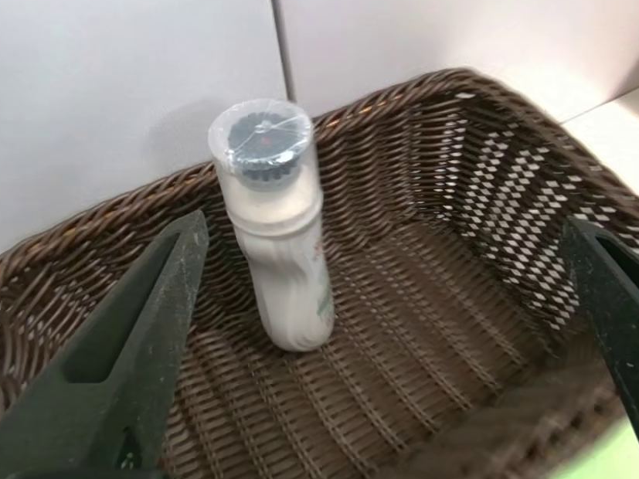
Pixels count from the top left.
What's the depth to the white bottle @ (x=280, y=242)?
Around 21.2 cm
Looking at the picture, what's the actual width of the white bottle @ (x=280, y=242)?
Around 3.7 cm
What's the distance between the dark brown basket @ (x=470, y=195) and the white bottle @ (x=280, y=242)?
Around 15.8 cm
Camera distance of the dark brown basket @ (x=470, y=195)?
Around 32.2 cm
